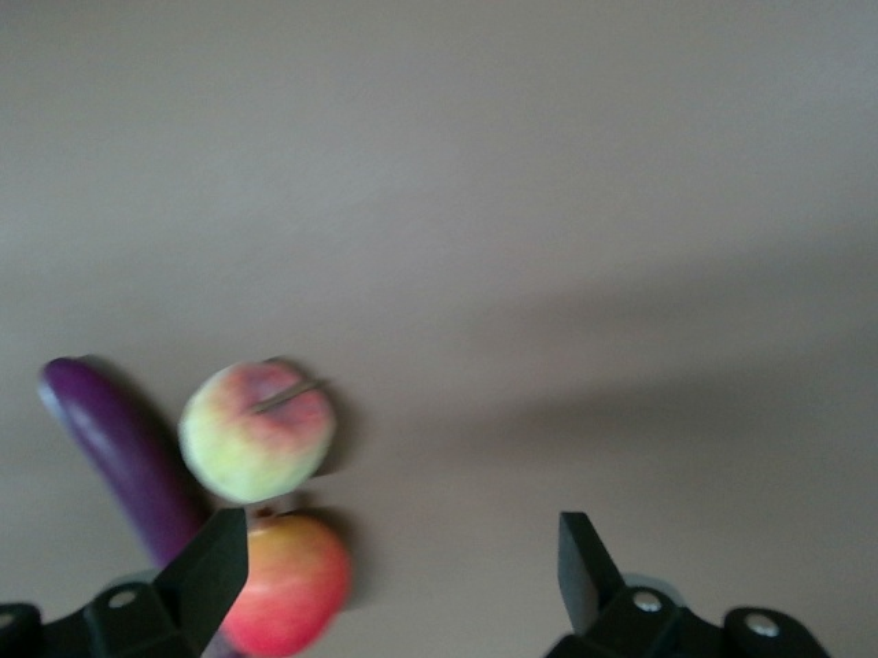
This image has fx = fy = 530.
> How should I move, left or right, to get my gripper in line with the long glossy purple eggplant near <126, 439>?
left
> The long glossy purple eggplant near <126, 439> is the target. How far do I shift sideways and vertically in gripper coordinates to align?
18.7 cm left; 2.8 cm down
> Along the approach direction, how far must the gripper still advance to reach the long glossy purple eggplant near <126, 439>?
16.8 cm
